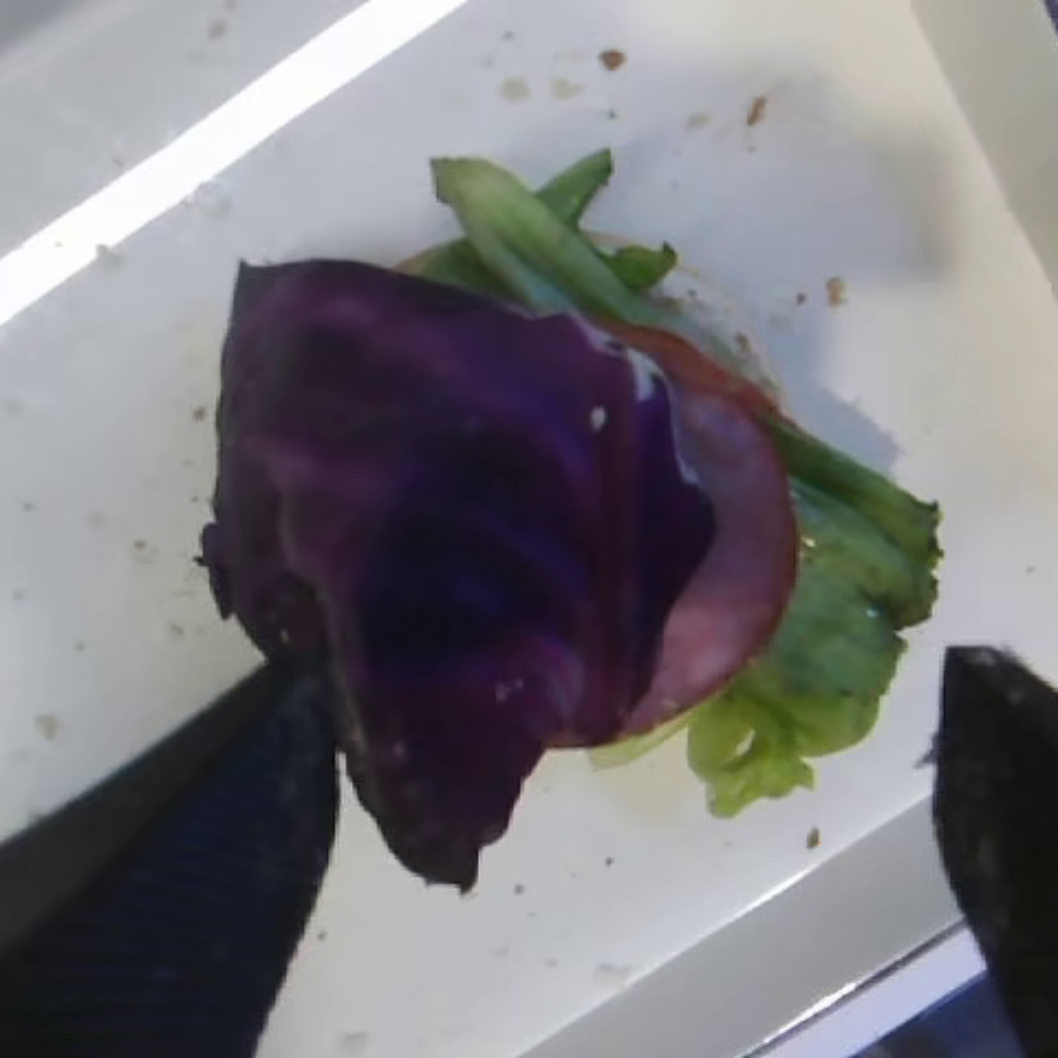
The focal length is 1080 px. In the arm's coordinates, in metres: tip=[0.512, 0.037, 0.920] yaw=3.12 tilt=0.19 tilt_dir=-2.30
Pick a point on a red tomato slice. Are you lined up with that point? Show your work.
Red tomato slice: pixel (728, 563)
Going straight down, the gripper lands at: (610, 637)
Offset right in the image ≈ 0.017 m
Offset up in the image ≈ 0.008 m
Image right, in the arm's axes = (cos(yaw), sin(yaw)) = (cos(3.12), sin(3.12)) = (-1.000, 0.022)
Image up, in the arm's axes = (-sin(yaw), cos(yaw)) = (-0.022, -1.000)
Move = offset right × image right + offset up × image up = 0.017 × (-1.000, 0.022) + 0.008 × (-0.022, -1.000) = (-0.017, -0.008) m
New position = tip + move = (0.512, 0.037) + (-0.017, -0.008) = (0.495, 0.029) m
Length of the move = √((-0.017)² + (-0.008)²) = 0.019 m
Lined up (within 0.02 m)? 0.019 < 0.02, so yes
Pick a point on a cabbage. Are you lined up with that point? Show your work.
Cabbage: pixel (455, 554)
Going straight down, the gripper lands at: (610, 637)
Offset right in the image ≈ -0.021 m
Offset up in the image ≈ 0.013 m
Image right, in the arm's axes = (cos(yaw), sin(yaw)) = (cos(3.12), sin(3.12)) = (-1.000, 0.022)
Image up, in the arm's axes = (-sin(yaw), cos(yaw)) = (-0.022, -1.000)
Move = offset right × image right + offset up × image up = -0.021 × (-1.000, 0.022) + 0.013 × (-0.022, -1.000) = (0.021, -0.013) m
New position = tip + move = (0.512, 0.037) + (0.021, -0.013) = (0.533, 0.024) m
Length of the move = √(0.021² + (-0.013)²) = 0.025 m
Lined up (within 0.02 m)? 0.025 ≥ 0.02, so no
